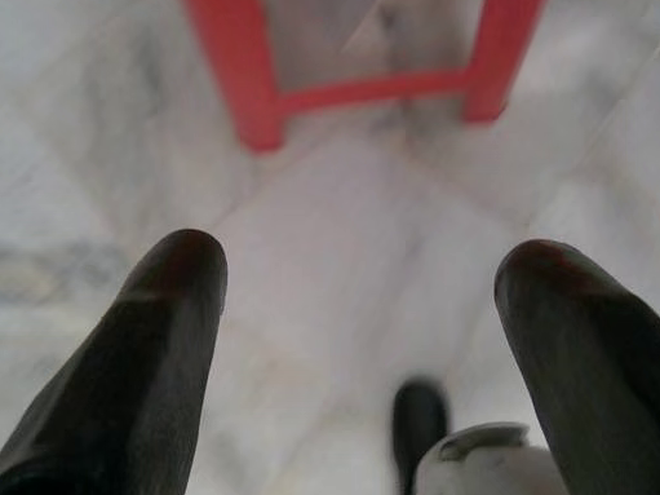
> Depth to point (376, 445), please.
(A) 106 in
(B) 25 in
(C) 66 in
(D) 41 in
B
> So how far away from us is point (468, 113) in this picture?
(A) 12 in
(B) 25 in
B
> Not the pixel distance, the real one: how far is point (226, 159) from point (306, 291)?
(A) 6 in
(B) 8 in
B
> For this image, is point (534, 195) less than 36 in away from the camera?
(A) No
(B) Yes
B
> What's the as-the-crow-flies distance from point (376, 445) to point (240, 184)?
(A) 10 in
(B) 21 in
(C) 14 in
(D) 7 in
C
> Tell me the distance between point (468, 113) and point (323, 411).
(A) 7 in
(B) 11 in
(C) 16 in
C
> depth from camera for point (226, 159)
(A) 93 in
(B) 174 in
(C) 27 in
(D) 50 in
C
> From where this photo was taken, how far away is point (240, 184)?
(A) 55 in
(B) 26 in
B
